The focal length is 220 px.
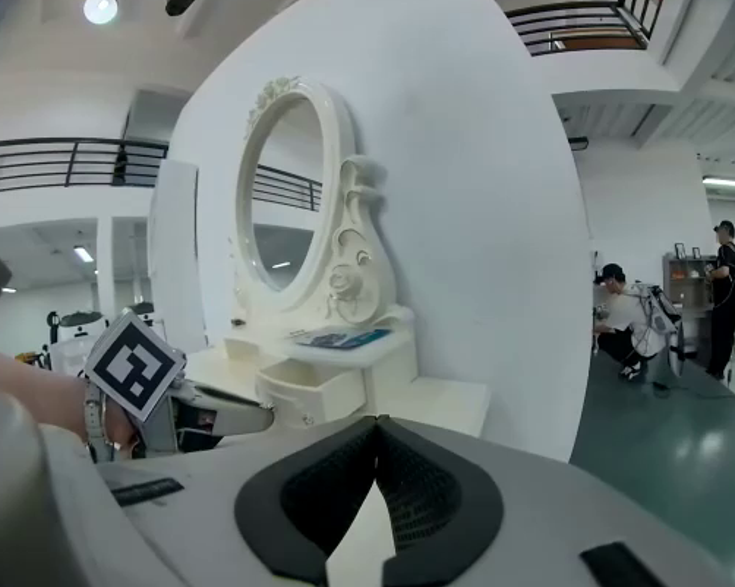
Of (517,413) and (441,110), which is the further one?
(441,110)

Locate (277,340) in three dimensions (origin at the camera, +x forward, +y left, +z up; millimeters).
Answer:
(411, 177, -90)

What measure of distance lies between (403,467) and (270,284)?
0.653 m

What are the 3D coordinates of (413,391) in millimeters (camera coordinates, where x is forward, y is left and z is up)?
(334, -74, -159)

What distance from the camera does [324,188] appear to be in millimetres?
411

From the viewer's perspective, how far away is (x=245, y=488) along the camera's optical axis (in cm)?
4.8

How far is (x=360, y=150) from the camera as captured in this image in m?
0.426

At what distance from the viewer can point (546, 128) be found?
0.765ft

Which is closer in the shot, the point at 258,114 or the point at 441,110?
the point at 441,110

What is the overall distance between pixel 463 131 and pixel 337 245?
302 millimetres

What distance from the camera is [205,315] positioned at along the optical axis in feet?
3.899

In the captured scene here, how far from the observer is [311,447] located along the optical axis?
77mm

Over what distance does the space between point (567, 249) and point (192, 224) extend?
67.23 inches

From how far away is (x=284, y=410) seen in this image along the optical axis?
23.0cm

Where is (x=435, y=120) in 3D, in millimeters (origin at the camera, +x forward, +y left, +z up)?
(334, -119, 314)

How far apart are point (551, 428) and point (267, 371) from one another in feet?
1.512

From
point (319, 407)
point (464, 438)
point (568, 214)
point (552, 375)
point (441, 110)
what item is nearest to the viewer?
point (464, 438)

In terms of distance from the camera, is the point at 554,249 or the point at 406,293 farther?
the point at 406,293

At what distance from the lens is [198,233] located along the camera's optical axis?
1.175 metres

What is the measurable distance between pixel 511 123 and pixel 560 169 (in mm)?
106

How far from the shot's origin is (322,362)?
0.277 metres

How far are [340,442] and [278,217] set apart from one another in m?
0.678

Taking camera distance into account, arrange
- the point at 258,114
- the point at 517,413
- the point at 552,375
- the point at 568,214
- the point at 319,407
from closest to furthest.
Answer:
the point at 319,407 → the point at 568,214 → the point at 552,375 → the point at 517,413 → the point at 258,114
